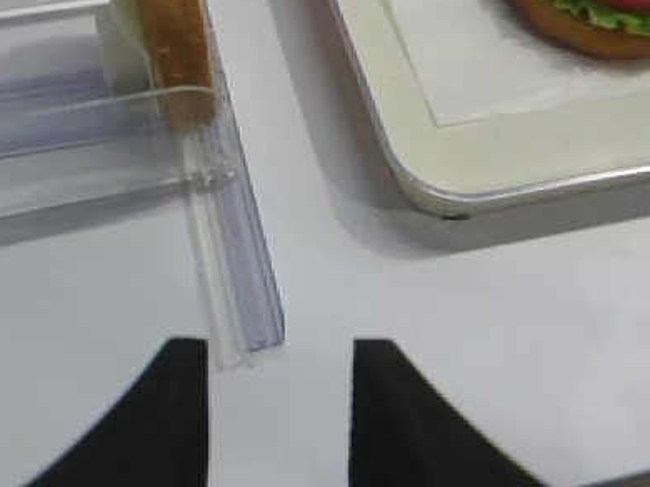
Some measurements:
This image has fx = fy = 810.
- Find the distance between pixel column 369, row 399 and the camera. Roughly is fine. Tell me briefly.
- Approximately 10 cm.
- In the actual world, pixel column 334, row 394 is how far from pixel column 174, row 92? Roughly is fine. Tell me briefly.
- Estimated: 12 cm.
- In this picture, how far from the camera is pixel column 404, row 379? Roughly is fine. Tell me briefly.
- It's about 10 cm away.
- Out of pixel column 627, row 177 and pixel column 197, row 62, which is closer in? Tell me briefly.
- Going with pixel column 197, row 62.
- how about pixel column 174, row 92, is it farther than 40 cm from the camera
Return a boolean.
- False
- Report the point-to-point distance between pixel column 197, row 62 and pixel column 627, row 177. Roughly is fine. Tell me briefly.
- Somewhere around 18 cm.
